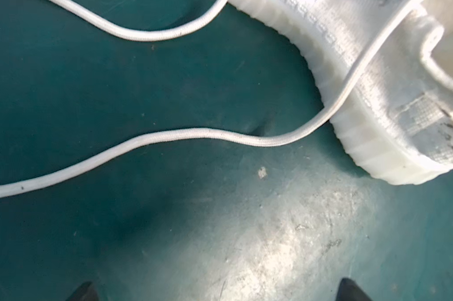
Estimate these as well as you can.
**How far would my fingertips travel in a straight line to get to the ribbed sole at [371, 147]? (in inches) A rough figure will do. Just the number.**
4

